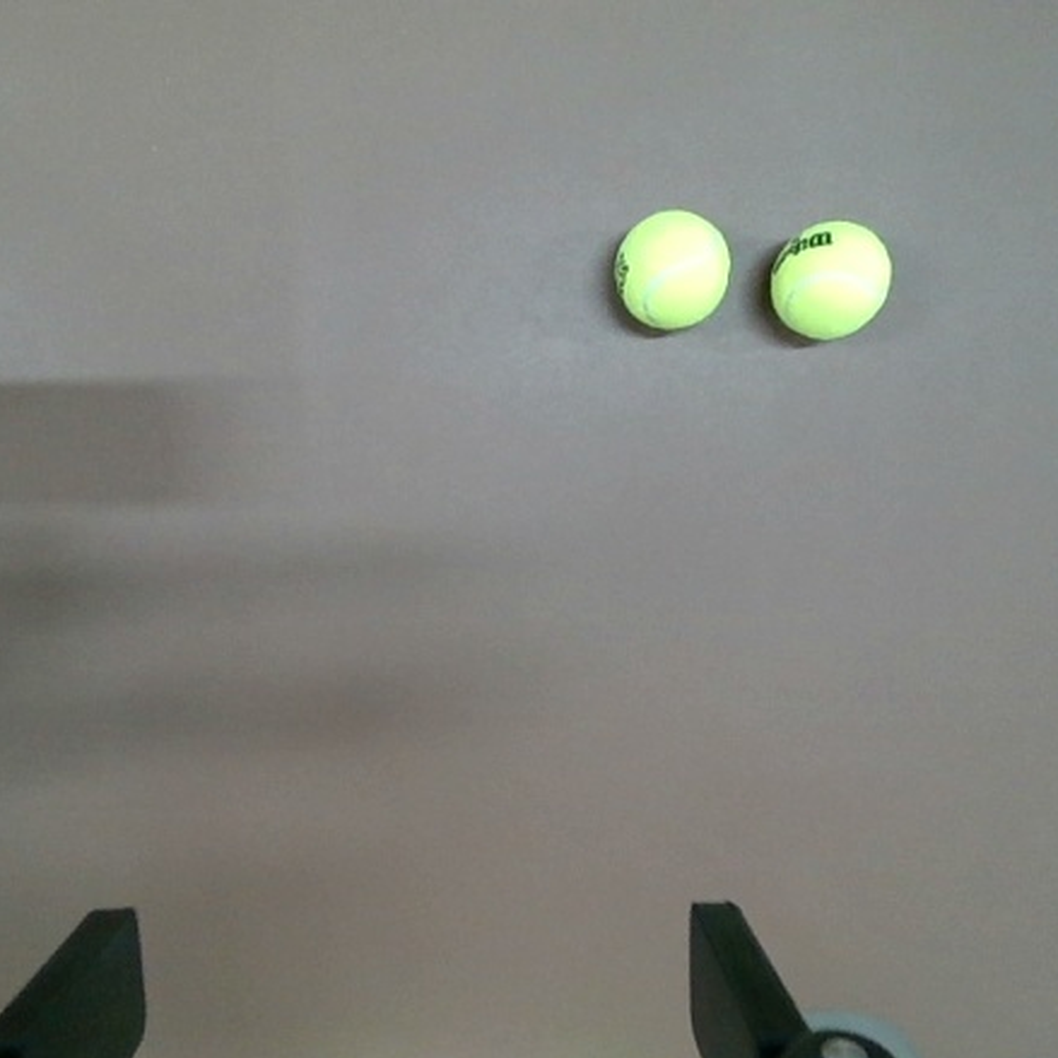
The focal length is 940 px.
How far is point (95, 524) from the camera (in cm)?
62.5
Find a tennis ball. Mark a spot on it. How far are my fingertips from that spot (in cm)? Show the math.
Where the fingertips would meet: pixel (416, 921), depth ≈ 16.4 cm
Tennis ball: pixel (673, 254), depth ≈ 53.1 cm
Ahead = object depth − fingertip depth = 53.1 − 16.4 = 36.7 cm
Right of the fingertips ≈ 12.2 cm
Down from the fingertips ≈ -24.7 cm
Total distance = √(ahead² + right² + down²) = √(36.7² + 12.2² + (-24.7)²) = 45.9 cm
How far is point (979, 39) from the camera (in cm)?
56.3
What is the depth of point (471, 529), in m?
0.622
